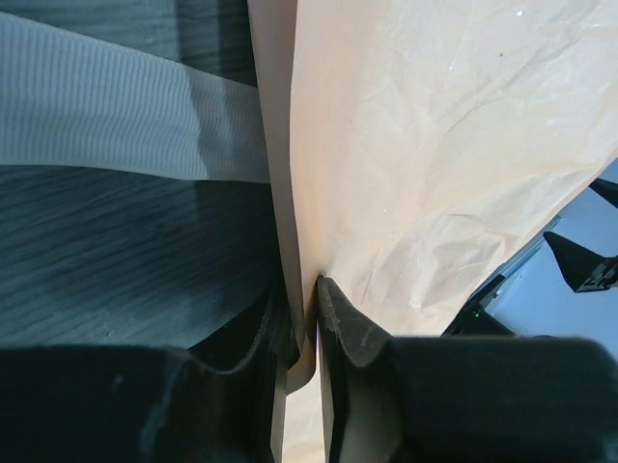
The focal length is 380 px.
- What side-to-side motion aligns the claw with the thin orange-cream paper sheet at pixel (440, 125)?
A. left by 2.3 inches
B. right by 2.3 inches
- B.
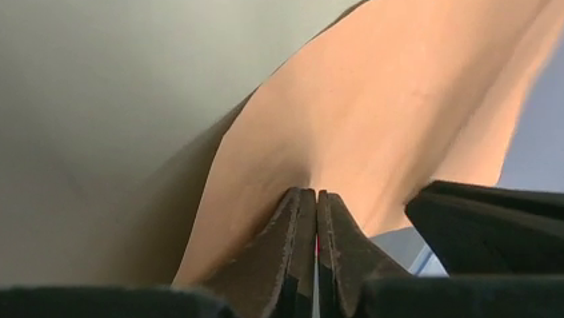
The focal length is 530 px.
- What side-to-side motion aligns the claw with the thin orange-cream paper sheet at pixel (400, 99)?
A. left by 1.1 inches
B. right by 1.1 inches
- B.
